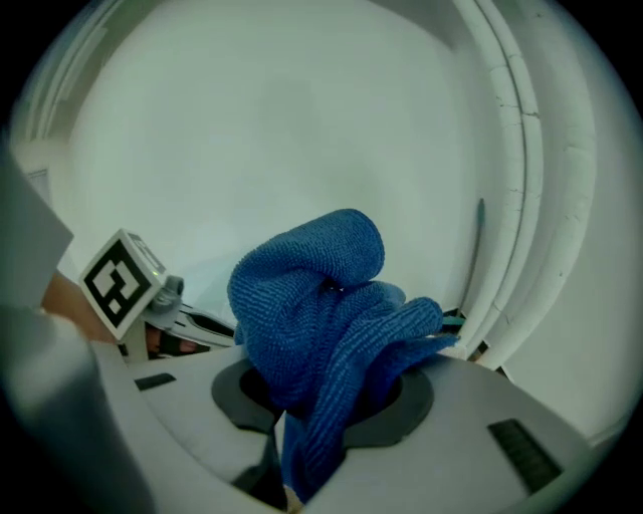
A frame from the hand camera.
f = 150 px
So is point [411, 233] further from the camera than 1 m, would you say?
A. No B. Yes
Answer: A. No
So is point [256, 166] further from the camera than 1 m, would you say?
A. No B. Yes
Answer: A. No
So is point [451, 181] further from the camera than 1 m, would you say?
A. No B. Yes
Answer: A. No
So is point [343, 160] further from the camera than 0.9 m, would you say?
A. Yes B. No
Answer: B. No
